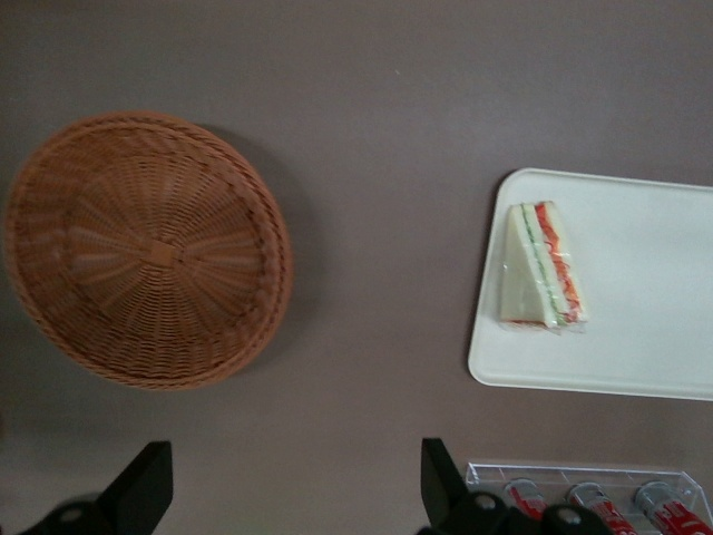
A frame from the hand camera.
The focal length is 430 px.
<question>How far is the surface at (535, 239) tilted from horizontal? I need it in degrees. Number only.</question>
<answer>50</answer>
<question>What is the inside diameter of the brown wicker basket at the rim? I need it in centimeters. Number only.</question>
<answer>27.4</answer>
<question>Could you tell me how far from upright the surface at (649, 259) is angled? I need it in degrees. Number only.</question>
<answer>89</answer>
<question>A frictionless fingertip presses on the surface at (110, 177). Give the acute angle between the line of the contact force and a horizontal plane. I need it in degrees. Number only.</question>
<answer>85</answer>
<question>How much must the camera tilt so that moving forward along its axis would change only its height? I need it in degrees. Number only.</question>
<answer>14</answer>
